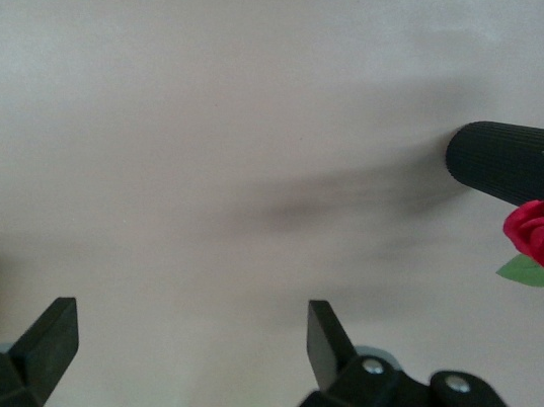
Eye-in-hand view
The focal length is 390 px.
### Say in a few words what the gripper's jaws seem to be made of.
Black plastic or metal

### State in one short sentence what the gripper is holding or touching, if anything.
The gripper isn't holding anything in view.

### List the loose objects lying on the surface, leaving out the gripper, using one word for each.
cylinder, flower

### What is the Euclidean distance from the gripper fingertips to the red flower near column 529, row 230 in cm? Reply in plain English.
From the end effector fingertips to the red flower near column 529, row 230 it is 25.4 cm.

